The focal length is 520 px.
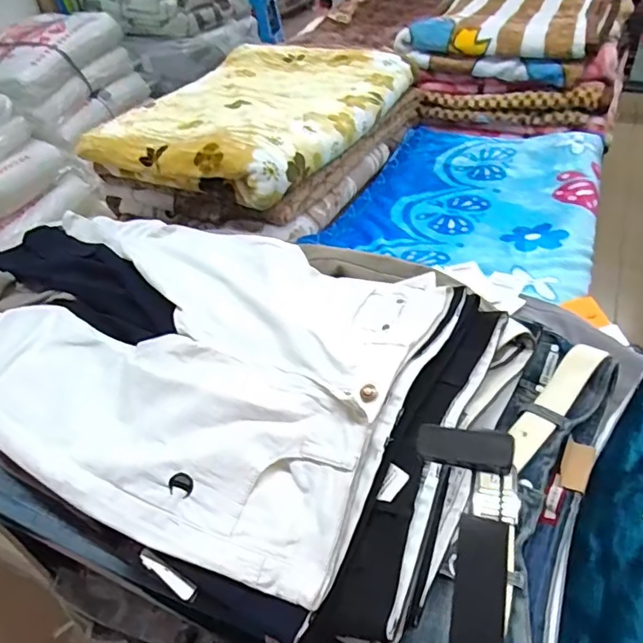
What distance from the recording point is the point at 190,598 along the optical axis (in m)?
0.482

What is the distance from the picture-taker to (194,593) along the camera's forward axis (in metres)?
0.483

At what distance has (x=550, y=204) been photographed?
1068mm

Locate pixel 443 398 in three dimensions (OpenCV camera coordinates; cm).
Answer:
(12.4, 7.9, 53.6)

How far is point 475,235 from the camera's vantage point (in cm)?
101.3

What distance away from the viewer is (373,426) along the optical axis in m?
0.513

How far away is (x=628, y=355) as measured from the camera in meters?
0.611

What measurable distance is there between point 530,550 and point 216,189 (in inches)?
30.31

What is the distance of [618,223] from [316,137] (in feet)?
5.140

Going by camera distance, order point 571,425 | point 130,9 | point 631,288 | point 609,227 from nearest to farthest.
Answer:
point 571,425 → point 631,288 → point 609,227 → point 130,9

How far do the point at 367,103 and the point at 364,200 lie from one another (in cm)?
22.1

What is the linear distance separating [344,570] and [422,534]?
75 millimetres

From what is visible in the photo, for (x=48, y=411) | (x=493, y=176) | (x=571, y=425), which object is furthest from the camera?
(x=493, y=176)

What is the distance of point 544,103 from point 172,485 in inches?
49.82

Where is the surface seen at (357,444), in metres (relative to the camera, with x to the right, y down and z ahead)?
(0.034, 0.115, 0.491)

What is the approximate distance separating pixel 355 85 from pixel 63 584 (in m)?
1.148

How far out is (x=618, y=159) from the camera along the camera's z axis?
2.501 meters

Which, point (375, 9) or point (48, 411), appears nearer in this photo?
point (48, 411)

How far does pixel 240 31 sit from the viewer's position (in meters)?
2.453

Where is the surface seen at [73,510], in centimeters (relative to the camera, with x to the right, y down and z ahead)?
(-26.2, 20.0, 55.4)

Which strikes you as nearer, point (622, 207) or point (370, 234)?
point (370, 234)

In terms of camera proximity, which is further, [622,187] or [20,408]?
[622,187]

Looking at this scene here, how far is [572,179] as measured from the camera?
43.71 inches
